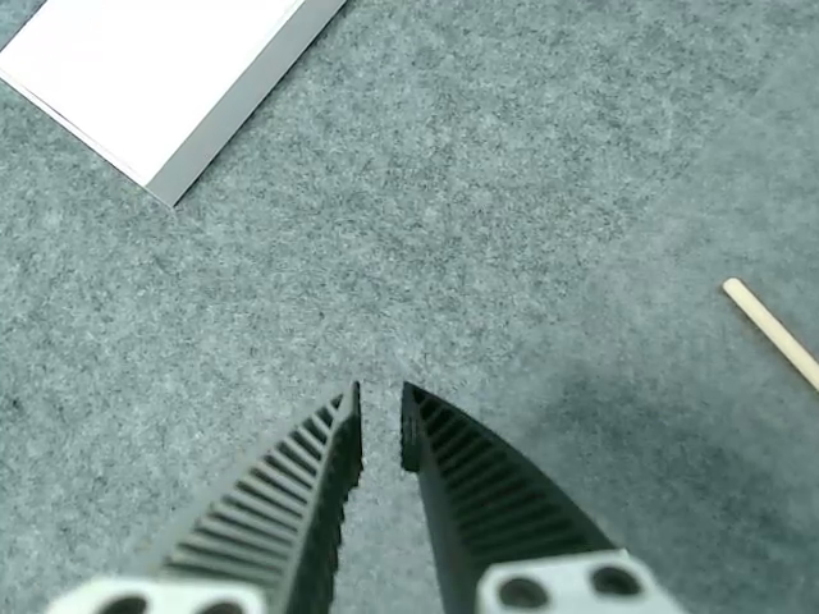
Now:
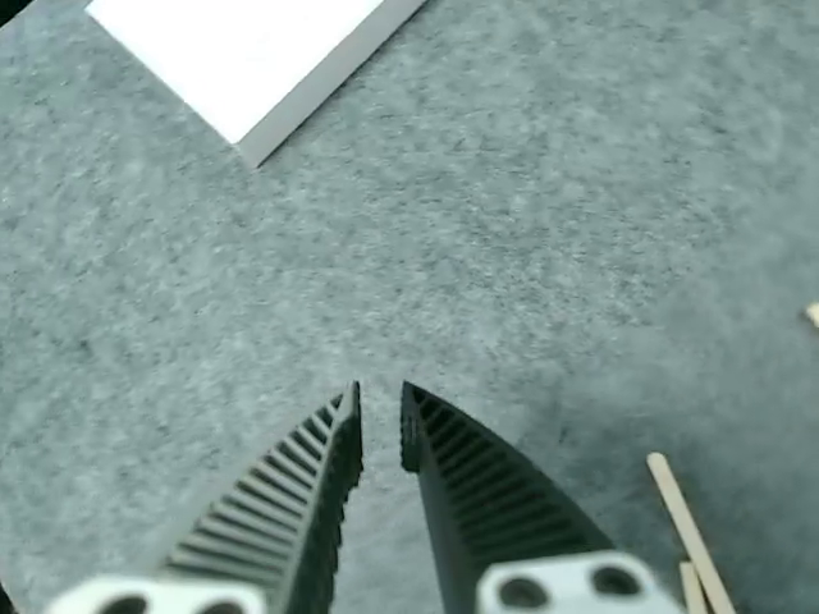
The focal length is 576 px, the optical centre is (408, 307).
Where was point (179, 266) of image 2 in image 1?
[104, 314]
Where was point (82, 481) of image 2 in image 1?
[24, 541]
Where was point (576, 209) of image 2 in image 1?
[485, 215]
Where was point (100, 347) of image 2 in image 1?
[31, 404]
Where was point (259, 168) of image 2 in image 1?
[175, 207]
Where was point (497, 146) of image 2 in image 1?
[404, 162]
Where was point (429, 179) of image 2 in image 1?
[342, 201]
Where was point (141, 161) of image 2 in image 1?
[59, 212]
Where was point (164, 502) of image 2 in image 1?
[107, 553]
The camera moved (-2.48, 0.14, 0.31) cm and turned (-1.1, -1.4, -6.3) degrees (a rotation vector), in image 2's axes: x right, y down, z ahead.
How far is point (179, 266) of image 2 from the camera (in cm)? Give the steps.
Match in image 1: (104, 314)
Lens distortion: small
Without the rotation = (104, 314) rotated by (1.1, 1.4, 6.3) degrees = (123, 271)
Shift in x = 123 - 179 = -56 px
Pixels from centre = 123 - 408 = -285 px
Depth = (focal length * move right - pixels from centre * move ahead) / shift = (576 * (-2.48) - (-285) * 0.31) / (-56) = (-1428.48 - (-88.35)) / (-56) = -1340.13 / (-56) = 23.9 cm
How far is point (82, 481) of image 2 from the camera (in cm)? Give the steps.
Match in image 1: (24, 541)
Lens distortion: small
Without the rotation = (24, 541) rotated by (1.1, 1.4, 6.3) degrees = (24, 483)
Shift in x = 24 - 82 = -58 px
Pixels from centre = 24 - 408 = -384 px
Depth = (focal length * move right - pixels from centre * move ahead) / shift = (576 * (-2.48) - (-384) * 0.31) / (-58) = (-1428.48 - (-119.04)) / (-58) = -1309.44 / (-58) = 22.6 cm
